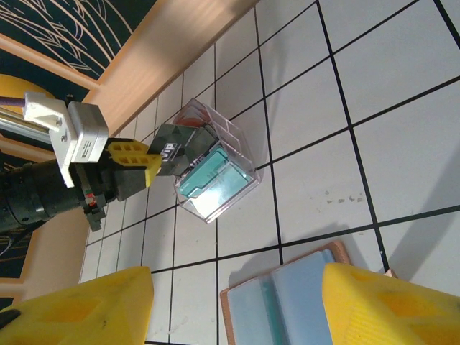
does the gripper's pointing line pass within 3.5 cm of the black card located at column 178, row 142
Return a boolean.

False

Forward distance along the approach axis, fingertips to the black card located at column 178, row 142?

25.9 cm.

